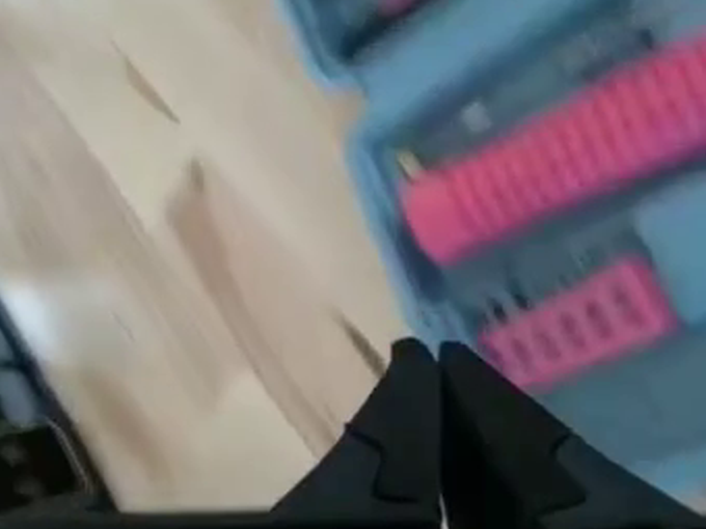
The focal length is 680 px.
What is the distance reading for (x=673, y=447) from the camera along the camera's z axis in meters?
0.16

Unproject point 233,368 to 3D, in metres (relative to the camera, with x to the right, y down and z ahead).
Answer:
(-0.044, 0.039, 0.254)

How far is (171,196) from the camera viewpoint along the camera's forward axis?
0.906 feet

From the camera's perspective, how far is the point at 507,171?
0.17m

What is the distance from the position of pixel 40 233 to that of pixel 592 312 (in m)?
0.26

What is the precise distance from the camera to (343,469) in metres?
0.07

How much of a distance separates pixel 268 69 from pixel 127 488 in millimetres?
181

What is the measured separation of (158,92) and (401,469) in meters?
0.25

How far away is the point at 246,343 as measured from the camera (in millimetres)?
251

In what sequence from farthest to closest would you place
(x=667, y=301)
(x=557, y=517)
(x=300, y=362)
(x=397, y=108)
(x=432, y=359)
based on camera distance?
(x=300, y=362) > (x=397, y=108) > (x=667, y=301) > (x=432, y=359) > (x=557, y=517)

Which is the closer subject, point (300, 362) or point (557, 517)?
point (557, 517)

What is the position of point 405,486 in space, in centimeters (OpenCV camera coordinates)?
(0.5, 2.1, 6.2)

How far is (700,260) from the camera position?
0.507ft

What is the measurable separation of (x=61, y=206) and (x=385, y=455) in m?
0.29

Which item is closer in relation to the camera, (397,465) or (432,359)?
(397,465)

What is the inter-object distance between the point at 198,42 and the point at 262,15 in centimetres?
3.4

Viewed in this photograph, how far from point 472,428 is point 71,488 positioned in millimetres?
247

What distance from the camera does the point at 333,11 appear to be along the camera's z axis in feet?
0.72

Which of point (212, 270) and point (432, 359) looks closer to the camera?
point (432, 359)

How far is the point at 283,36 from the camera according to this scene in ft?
0.81

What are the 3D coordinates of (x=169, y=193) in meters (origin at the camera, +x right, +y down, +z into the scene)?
(-0.074, -0.029, 0.277)

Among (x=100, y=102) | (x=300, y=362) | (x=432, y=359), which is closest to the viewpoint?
(x=432, y=359)

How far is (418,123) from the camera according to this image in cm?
19.5
